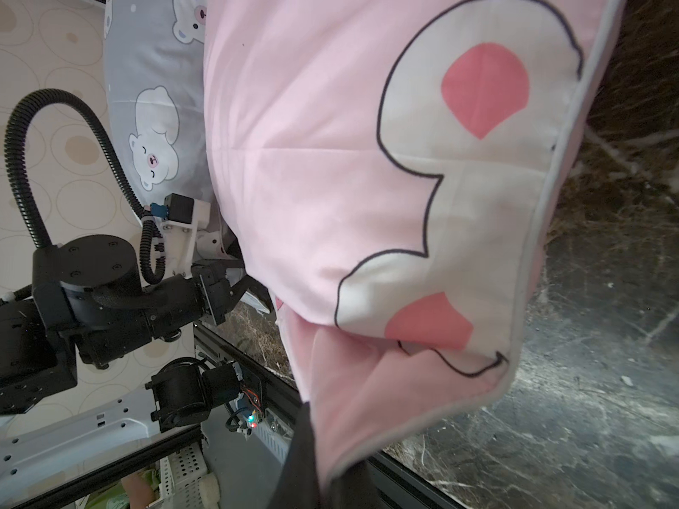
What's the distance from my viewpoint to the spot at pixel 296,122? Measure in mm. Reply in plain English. From the viewpoint of this photo, the spot at pixel 296,122 is 109 millimetres away.
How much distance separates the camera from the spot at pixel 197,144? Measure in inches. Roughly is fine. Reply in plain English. The range from the camera to the spot at pixel 197,144 is 16 inches.
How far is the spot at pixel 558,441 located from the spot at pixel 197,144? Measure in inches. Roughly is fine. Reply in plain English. The vector from the spot at pixel 558,441 to the spot at pixel 197,144 has a length of 19 inches.
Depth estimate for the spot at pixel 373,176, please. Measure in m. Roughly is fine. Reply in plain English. The spot at pixel 373,176 appears at a camera distance of 0.09 metres.
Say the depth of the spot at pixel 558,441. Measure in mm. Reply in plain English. The spot at pixel 558,441 has a depth from the camera of 192 millimetres.
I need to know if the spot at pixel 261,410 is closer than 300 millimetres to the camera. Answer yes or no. No.
